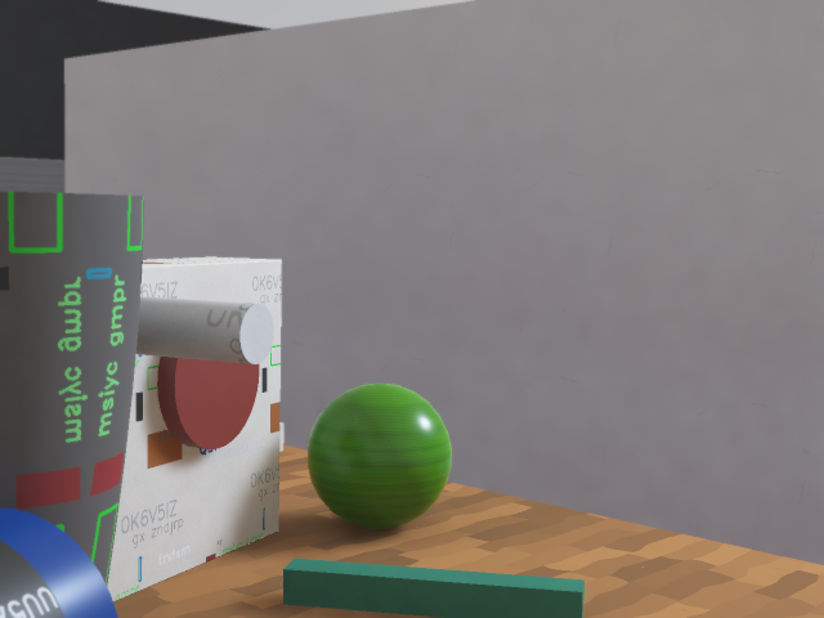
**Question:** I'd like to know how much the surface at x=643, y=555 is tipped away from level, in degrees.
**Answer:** 0 deg.

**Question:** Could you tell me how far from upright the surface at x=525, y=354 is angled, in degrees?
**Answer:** 0 deg.

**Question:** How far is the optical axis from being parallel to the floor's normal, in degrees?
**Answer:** 85 deg.

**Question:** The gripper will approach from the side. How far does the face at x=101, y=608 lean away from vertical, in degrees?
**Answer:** 22 deg.

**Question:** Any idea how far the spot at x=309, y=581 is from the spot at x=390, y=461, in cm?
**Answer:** 7 cm.

